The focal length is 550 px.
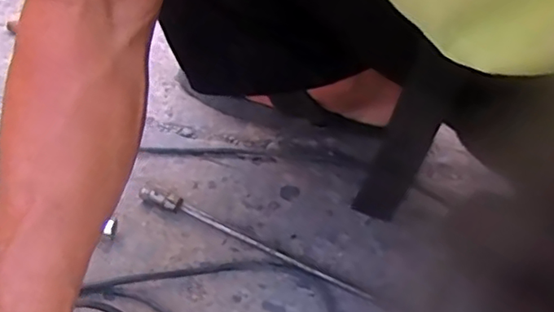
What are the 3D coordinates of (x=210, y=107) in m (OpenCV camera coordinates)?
(-0.080, -0.058, 0.658)

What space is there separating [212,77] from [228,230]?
0.482 ft

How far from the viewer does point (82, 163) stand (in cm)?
30.6

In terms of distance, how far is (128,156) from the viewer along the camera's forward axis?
1.095ft

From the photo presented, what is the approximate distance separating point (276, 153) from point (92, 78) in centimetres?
33.6

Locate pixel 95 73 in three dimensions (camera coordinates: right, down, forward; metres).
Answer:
(-0.104, -0.048, 0.305)

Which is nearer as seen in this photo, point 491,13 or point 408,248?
point 491,13

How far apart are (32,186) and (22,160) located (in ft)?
0.054

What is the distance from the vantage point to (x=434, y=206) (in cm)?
59.4

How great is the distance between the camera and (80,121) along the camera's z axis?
302 mm

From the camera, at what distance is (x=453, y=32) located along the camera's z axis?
0.273m

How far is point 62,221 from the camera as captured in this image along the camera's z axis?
0.977 feet

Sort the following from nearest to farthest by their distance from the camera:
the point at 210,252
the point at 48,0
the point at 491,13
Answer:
the point at 491,13 → the point at 48,0 → the point at 210,252

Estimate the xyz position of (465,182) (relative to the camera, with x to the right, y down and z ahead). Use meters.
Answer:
(0.186, 0.028, 0.623)

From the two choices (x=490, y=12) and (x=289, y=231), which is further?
(x=289, y=231)

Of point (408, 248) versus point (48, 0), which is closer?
point (48, 0)

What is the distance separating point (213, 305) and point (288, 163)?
0.192 metres

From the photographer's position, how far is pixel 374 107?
60.4 centimetres

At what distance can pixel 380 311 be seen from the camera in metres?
0.504

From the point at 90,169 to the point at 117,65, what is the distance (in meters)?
0.064

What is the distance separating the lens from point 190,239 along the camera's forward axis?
0.519 metres

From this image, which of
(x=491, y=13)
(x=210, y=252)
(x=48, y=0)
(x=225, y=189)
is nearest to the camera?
(x=491, y=13)

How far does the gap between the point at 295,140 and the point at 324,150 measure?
0.033 meters
